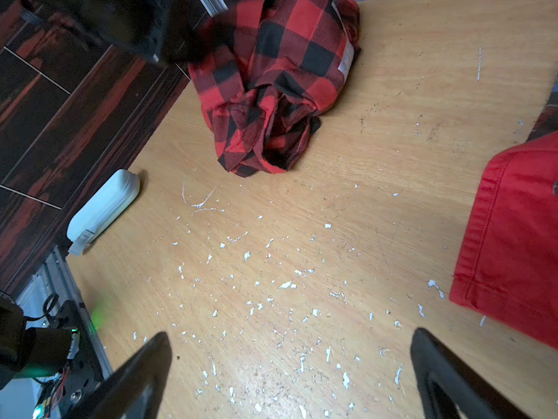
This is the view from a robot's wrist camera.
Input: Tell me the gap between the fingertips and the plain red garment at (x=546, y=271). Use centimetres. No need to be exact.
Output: 22 centimetres.
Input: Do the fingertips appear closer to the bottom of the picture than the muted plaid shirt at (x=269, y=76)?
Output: Yes.
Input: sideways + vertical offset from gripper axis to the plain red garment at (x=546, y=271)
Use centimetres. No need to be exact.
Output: 20 centimetres to the right, 4 centimetres down.
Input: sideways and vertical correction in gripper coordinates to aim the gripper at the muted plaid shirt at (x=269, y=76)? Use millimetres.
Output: 18 millimetres to the left, 76 millimetres up.
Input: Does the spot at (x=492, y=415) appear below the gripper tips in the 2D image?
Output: Yes.
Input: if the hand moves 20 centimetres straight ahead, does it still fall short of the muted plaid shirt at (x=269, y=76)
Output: Yes.
